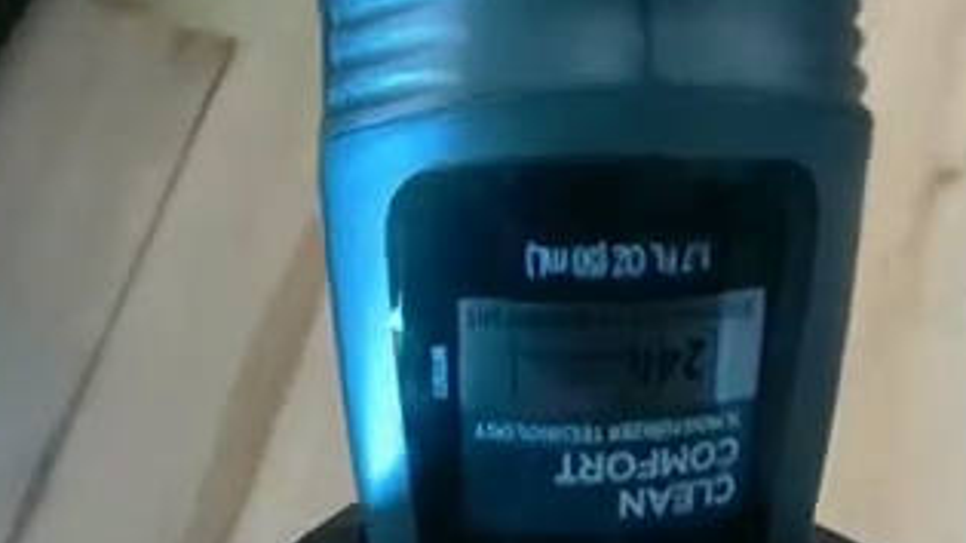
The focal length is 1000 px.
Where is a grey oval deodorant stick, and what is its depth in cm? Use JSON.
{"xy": [599, 121], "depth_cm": 7.5}
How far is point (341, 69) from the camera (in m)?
0.08
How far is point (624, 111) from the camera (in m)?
0.07
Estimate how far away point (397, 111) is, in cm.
7.9
